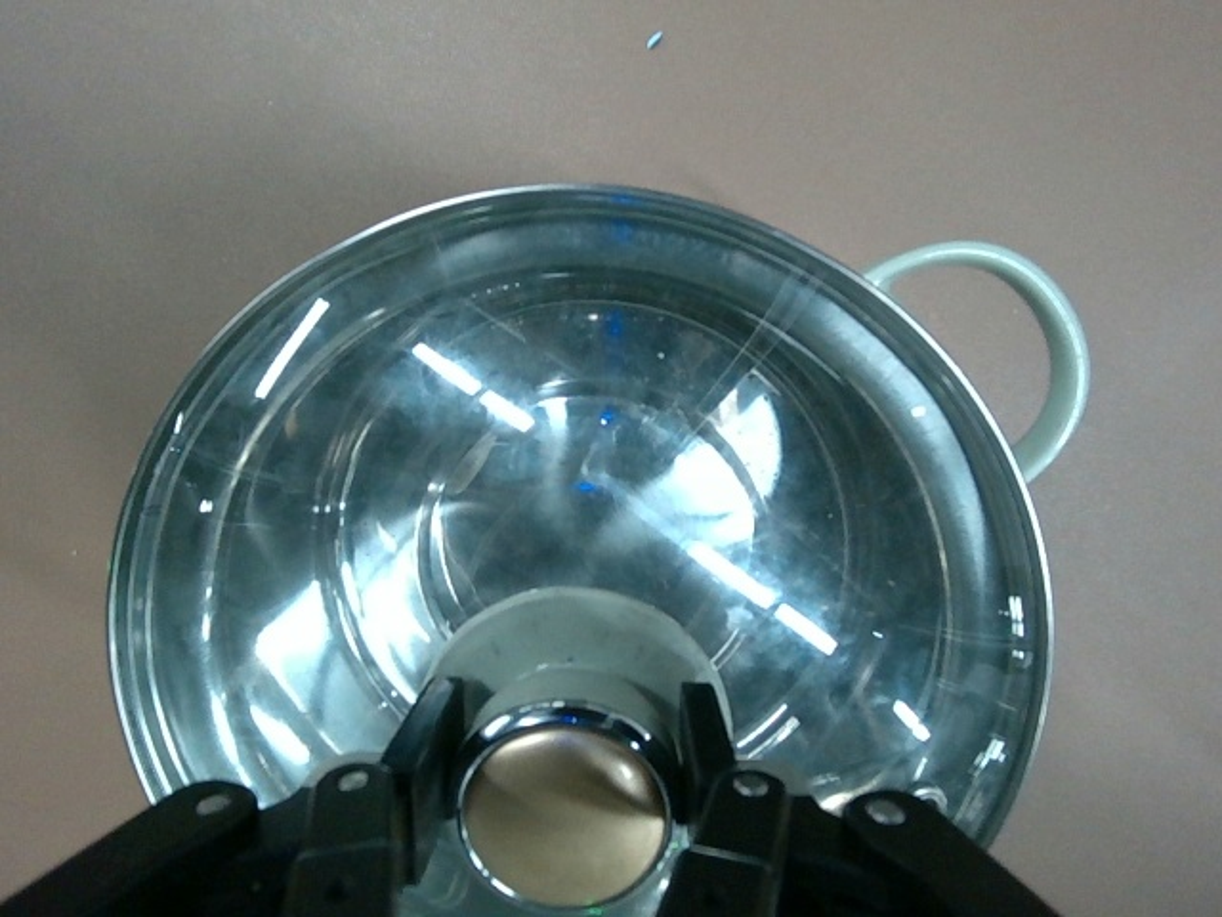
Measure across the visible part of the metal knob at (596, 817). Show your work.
Physical span ~ 3.8 cm
Edge pixels: (461, 817), (669, 817)
Span in the image = 669 - 461 = 208 px
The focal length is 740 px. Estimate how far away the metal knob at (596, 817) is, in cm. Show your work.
Distance = focal length * physical span / span in the image = 740 * 3.8 / 208 = 13.5 cm
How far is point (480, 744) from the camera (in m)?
0.134
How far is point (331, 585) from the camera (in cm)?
23.2
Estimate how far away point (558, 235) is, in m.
0.176
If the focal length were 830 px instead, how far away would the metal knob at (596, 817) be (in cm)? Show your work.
Distance = focal length * physical span / span in the image = 830 * 3.8 / 208 = 15.2 cm
